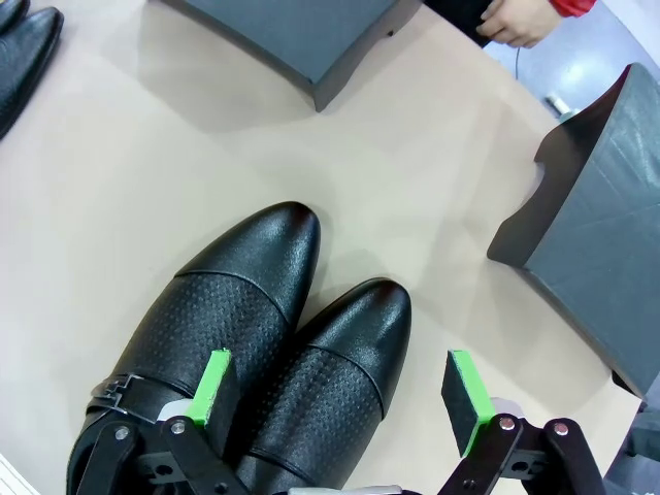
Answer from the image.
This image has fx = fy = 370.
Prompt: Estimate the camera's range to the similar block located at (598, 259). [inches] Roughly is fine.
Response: 9 inches

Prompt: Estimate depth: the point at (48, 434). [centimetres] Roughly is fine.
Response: 21 centimetres

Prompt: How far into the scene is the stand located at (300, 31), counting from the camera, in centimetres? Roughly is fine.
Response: 22 centimetres

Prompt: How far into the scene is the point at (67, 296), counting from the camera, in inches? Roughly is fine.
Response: 9 inches

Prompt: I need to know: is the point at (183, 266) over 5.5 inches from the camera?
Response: yes

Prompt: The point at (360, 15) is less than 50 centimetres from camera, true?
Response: yes

